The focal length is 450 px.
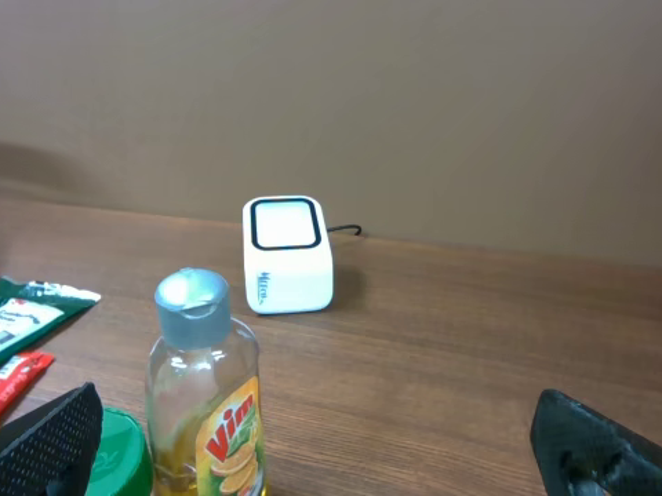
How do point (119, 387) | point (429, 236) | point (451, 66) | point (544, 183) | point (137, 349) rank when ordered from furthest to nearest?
point (429, 236), point (544, 183), point (451, 66), point (137, 349), point (119, 387)

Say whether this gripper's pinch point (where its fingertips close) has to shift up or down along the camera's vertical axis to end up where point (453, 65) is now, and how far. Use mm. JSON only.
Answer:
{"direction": "up", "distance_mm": 250}

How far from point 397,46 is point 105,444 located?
1.647 feet

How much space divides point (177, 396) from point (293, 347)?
0.221 meters

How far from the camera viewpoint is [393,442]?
32.0 cm

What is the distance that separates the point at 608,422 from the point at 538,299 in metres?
0.460

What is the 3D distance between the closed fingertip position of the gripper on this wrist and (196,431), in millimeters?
132

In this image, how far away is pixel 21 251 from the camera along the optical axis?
587mm

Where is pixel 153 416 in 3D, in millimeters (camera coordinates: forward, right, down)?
(207, -83, 79)

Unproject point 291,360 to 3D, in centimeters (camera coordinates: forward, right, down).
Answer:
(40.0, -3.5, 10.1)

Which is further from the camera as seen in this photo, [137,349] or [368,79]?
[368,79]

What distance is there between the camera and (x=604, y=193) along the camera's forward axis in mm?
555

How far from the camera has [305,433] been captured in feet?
1.071

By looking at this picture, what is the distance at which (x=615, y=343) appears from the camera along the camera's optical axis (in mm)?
431

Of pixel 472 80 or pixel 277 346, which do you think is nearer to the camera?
pixel 277 346

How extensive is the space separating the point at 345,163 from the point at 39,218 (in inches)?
19.55

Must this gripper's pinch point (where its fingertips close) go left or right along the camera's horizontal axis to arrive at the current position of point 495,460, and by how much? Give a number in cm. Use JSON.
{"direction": "right", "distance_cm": 11.6}

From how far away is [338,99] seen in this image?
57.6cm

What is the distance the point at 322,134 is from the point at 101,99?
34.1 centimetres

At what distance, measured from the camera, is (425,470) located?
301 mm

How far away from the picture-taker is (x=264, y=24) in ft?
1.824

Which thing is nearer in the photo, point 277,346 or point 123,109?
point 277,346

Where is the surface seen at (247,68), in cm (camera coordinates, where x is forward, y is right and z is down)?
(58.4, -11.0, -23.7)

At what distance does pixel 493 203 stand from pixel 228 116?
0.378 m

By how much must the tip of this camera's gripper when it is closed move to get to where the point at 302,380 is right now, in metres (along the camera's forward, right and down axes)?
(0.282, -0.021, 0.077)

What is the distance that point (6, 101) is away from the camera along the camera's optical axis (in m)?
0.690

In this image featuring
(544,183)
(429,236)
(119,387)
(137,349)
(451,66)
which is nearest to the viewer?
(119,387)
